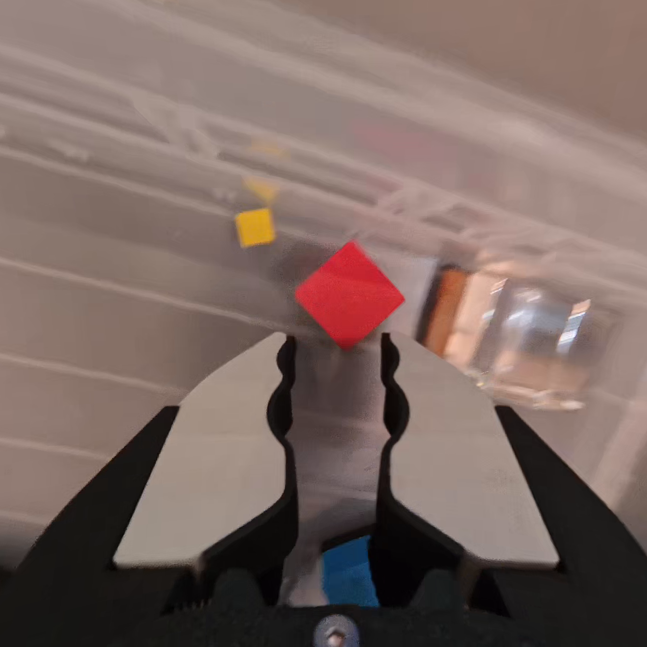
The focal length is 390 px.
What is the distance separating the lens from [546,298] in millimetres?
141

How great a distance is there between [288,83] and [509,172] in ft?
0.109

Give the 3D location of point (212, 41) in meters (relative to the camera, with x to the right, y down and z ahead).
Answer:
(-0.013, -0.033, 0.053)

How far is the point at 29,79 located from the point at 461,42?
0.413 feet

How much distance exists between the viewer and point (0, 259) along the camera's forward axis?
14.2 cm

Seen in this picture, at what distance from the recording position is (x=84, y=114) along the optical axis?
0.091m

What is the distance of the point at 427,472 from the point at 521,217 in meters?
0.053

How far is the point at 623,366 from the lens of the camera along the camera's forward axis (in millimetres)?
123

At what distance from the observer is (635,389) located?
11.9 cm

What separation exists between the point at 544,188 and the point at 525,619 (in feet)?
0.206

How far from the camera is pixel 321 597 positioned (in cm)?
17.8

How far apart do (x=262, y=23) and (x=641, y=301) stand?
5.78 inches

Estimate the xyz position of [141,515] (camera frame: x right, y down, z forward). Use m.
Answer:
(-0.031, 0.034, 0.067)

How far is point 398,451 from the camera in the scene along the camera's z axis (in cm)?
7.8

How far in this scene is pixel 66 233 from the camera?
142mm

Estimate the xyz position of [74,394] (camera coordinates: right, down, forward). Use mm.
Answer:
(-94, 29, 153)

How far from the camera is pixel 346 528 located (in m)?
0.173

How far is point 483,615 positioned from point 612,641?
0.059 feet
